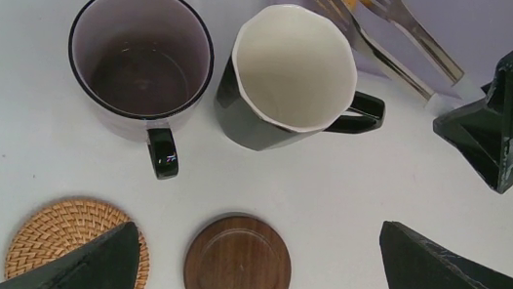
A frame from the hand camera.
Splitting the image down the middle, would the right piece hold more or less of the wicker coaster at pixel (x=65, y=226) than the left piece? Answer: less
If the wicker coaster at pixel (x=65, y=226) were shoved to the right across the picture, would it head toward the edge or the middle? Answer: the middle
